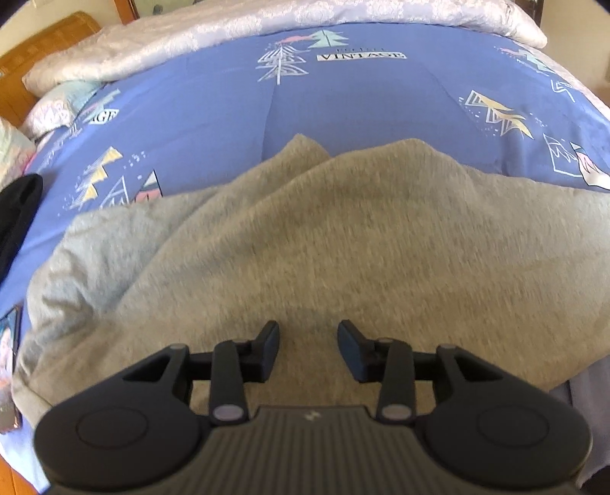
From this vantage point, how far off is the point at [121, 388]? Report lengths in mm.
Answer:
around 60 millimeters
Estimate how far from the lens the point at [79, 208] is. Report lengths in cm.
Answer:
around 28.7 centimeters
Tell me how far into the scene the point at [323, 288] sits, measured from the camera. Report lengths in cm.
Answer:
around 16.4 centimeters
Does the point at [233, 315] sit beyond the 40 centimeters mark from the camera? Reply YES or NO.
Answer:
NO
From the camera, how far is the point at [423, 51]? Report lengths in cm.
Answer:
around 41.8 centimeters
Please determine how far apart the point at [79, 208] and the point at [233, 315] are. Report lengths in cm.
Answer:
around 31.3 centimeters
